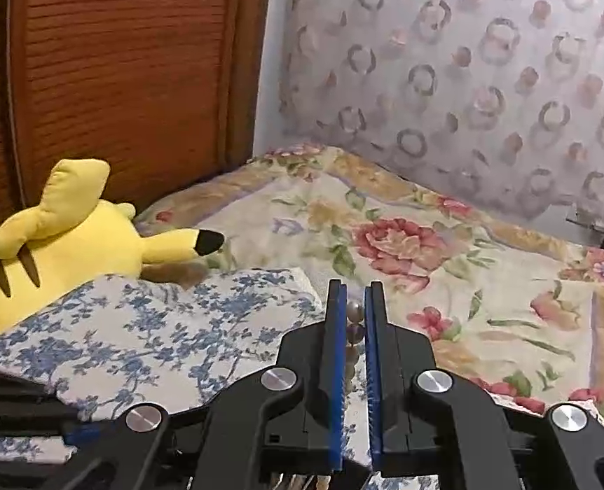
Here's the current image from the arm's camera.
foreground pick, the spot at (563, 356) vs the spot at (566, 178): the spot at (563, 356)
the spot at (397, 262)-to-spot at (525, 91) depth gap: 58 cm
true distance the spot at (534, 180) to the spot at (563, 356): 127 cm
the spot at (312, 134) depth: 230 cm
